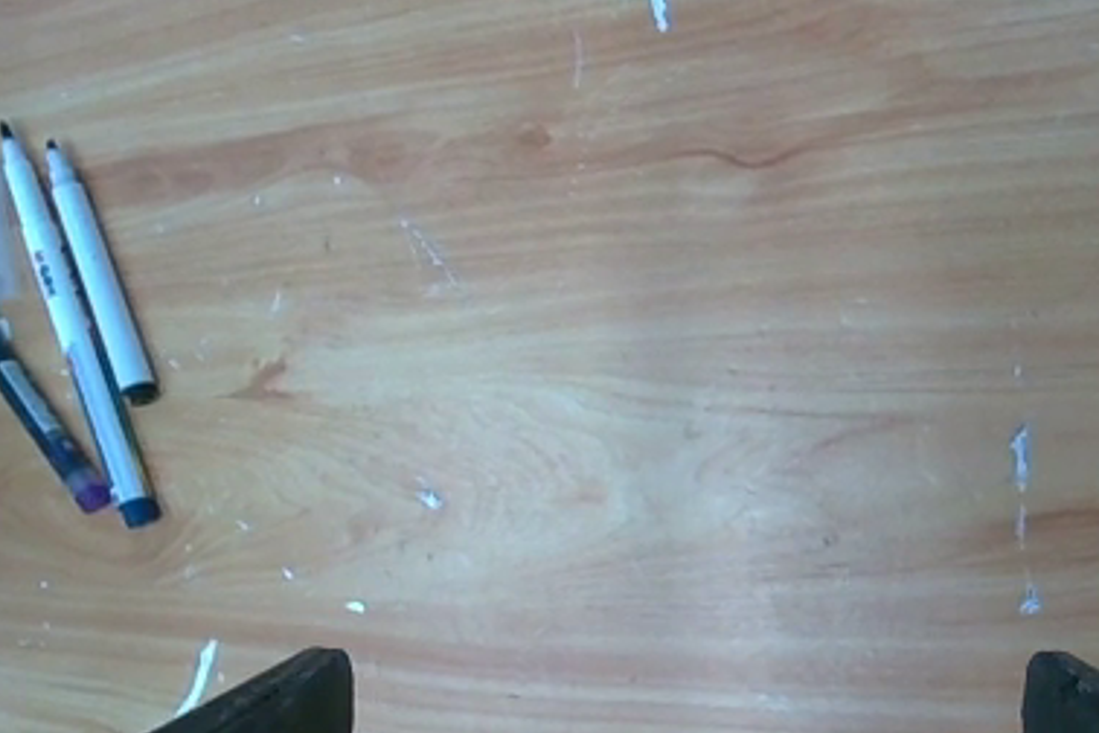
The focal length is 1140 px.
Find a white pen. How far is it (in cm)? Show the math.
Position in the image: (50, 269)
Edge pixels: (0, 128), (145, 524)
Size in pixels = sqrt((145 - 0)^2 + (524 - 128)^2) = 422 px
Real size: about 13.4 cm
Distance = focal length * real size / size in pixels = 1140 * 13.4 / 422 = 36.2 cm
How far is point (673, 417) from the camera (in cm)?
28.0
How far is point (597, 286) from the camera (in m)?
0.284
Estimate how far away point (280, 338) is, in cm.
32.6
